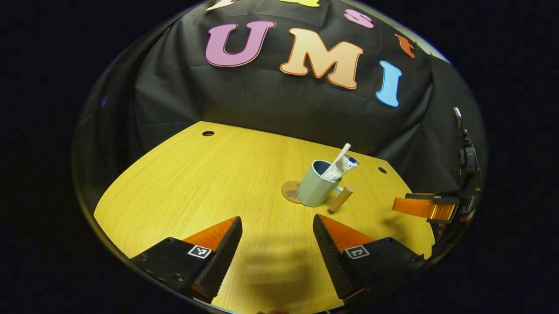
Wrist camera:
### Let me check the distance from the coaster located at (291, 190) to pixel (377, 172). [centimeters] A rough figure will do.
Close to 48 centimeters.

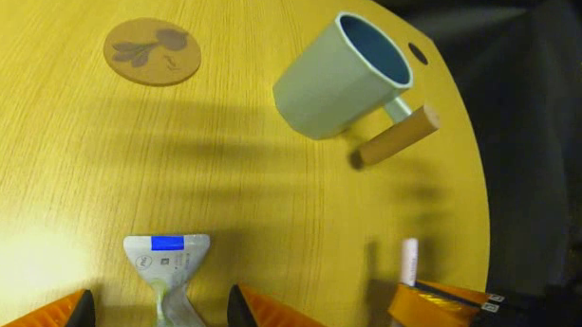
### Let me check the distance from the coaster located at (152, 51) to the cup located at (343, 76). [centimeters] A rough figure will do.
Close to 15 centimeters.

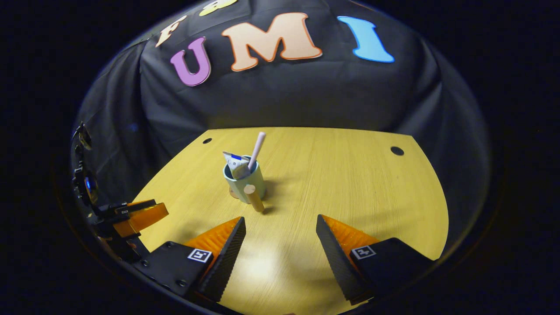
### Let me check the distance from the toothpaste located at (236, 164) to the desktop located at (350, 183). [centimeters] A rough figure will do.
Close to 28 centimeters.

